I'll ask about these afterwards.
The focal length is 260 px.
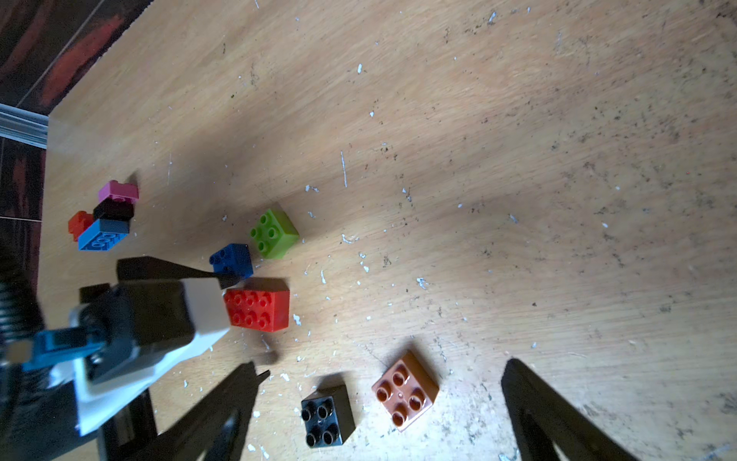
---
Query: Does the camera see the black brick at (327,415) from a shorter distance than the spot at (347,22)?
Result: yes
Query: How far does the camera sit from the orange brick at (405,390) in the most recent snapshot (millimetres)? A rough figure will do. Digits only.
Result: 170
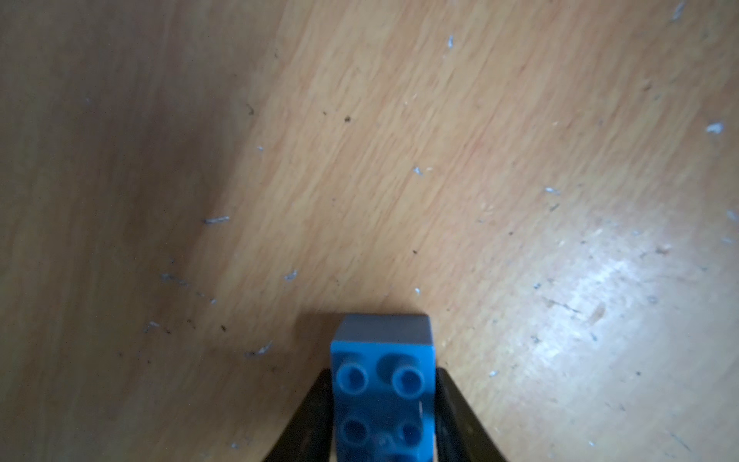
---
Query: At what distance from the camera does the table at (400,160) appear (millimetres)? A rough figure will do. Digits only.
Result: 87
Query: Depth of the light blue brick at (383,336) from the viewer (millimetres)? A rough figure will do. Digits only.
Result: 79
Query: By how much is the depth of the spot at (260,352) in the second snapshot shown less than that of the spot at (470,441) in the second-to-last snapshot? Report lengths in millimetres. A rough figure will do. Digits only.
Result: 67
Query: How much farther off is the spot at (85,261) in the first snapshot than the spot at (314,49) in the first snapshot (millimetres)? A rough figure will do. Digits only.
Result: 170
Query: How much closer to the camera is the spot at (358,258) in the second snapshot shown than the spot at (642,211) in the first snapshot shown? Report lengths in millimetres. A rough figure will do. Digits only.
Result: 52
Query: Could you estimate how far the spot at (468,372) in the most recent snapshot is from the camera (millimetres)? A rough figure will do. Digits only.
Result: 95
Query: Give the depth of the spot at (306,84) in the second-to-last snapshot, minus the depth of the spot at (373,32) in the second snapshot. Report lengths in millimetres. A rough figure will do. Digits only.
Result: 179
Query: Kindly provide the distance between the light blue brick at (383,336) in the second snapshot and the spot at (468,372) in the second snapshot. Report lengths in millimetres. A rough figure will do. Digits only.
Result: 40
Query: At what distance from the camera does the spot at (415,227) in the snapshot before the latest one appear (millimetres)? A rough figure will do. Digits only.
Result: 198
